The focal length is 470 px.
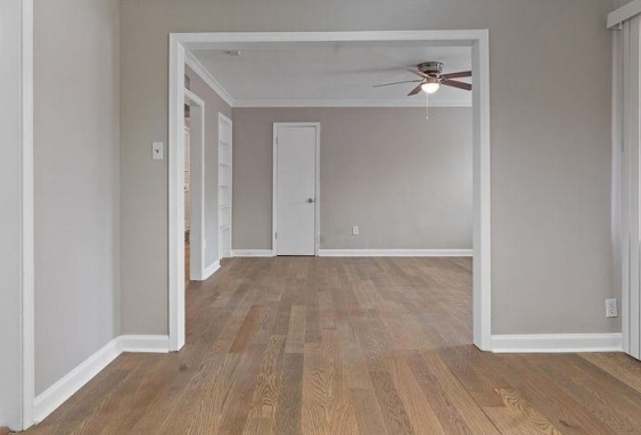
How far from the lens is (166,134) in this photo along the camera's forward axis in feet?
10.1

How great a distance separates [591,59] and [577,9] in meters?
0.35

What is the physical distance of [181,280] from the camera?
124 inches

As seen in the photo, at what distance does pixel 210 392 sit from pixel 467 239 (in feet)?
18.8

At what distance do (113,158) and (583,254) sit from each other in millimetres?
3189

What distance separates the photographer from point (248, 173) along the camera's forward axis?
7.22 meters

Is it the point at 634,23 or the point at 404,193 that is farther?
the point at 404,193

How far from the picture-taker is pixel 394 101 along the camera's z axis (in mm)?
7139

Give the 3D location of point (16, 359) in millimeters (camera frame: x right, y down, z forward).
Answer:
(-1362, 632, 2058)

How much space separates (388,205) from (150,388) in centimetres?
533

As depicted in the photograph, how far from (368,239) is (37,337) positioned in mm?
5602

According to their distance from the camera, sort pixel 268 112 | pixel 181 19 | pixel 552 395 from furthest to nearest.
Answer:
pixel 268 112 > pixel 181 19 > pixel 552 395

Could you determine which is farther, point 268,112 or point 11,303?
point 268,112

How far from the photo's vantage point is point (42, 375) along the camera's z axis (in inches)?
87.8

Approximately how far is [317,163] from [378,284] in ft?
8.49

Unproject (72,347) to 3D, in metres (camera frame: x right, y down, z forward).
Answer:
(-1.34, 0.70, 2.50)

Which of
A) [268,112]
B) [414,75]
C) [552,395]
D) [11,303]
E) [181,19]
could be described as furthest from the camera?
[268,112]

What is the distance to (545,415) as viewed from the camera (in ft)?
7.64

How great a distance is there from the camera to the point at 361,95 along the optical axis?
6.84 metres

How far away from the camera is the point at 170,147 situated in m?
3.07

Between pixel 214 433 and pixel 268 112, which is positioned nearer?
pixel 214 433

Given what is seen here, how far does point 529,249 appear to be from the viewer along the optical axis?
3.19 meters

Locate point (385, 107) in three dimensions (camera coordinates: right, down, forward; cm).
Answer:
(101, -173, 726)
